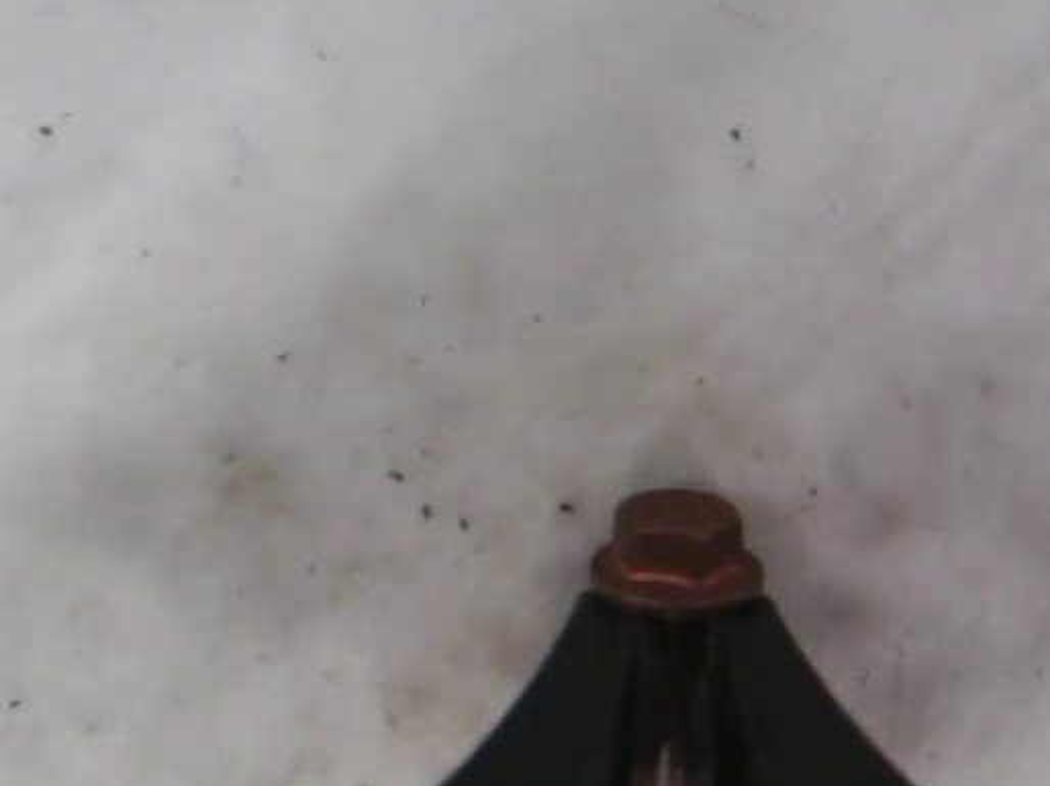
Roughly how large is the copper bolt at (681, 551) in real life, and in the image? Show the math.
Real span ≈ 1.8 cm
Opposite edges: (597, 551), (750, 551)
Span in the image = 750 − 597 = 153 px
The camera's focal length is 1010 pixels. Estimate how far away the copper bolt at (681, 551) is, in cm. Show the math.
Depth = focal length × real span / span in the image = 1010 × 1.8 / 153 = 11.9 cm
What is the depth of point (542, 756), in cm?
8.0
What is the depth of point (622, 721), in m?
0.09
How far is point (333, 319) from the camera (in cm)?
12.0
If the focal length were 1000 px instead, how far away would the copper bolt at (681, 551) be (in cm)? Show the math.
Depth = focal length × real span / span in the image = 1000 × 1.8 / 153 = 11.8 cm
